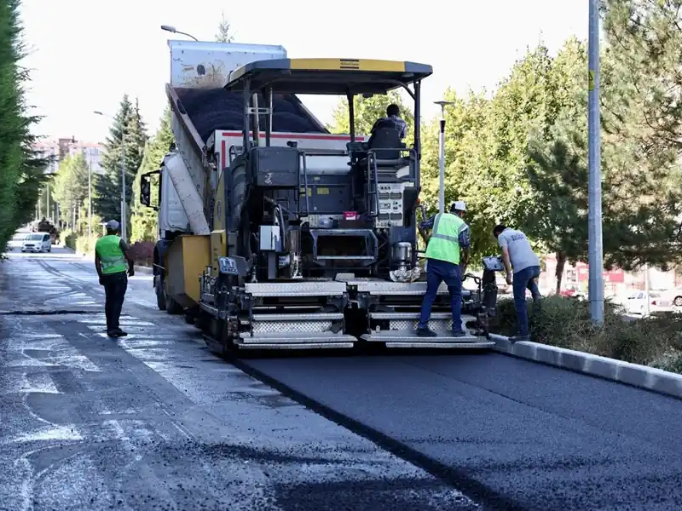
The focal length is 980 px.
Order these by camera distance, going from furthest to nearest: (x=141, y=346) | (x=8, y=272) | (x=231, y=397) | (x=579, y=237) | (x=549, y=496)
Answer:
(x=8, y=272)
(x=579, y=237)
(x=141, y=346)
(x=231, y=397)
(x=549, y=496)

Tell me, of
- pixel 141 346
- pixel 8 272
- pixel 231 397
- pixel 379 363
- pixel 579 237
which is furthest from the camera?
pixel 8 272

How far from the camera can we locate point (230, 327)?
9978mm

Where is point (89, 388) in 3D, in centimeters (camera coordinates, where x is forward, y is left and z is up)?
(839, 215, -114)

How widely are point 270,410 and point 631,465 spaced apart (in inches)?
109

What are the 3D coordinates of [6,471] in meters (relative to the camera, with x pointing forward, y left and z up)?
(5.53, 1.89, -1.22)

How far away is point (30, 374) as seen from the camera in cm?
931

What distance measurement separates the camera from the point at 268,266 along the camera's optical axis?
10.7 meters

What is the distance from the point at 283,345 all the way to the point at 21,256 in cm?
5643

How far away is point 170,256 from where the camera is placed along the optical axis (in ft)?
50.2

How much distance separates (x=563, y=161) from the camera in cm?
1956

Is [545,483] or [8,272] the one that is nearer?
[545,483]

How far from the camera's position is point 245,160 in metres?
11.0

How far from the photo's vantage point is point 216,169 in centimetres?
1237

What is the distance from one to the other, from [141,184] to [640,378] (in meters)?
10.0

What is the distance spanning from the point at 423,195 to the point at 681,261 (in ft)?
69.4

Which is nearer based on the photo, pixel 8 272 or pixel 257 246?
pixel 257 246

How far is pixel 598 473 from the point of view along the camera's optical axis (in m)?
5.36

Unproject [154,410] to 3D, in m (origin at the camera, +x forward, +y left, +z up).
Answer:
(7.32, 1.39, -1.16)

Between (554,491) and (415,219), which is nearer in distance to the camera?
(554,491)

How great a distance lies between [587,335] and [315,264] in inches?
120

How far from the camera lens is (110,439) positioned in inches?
248

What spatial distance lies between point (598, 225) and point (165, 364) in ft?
16.6
